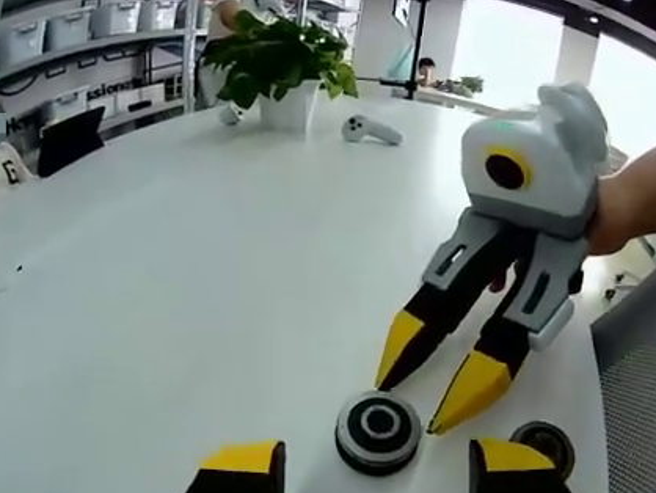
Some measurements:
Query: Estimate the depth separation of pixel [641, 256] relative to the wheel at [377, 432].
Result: About 189.0 cm.
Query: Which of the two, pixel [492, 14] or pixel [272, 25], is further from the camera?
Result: Pixel [492, 14], by depth.
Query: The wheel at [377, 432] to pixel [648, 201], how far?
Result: That's roughly 25.6 cm.
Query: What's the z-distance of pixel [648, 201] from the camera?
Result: It's 16.3 cm away.
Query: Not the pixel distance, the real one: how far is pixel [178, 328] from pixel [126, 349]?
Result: I'd say 4.4 cm.
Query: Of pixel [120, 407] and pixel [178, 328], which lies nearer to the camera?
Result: Looks like pixel [120, 407].
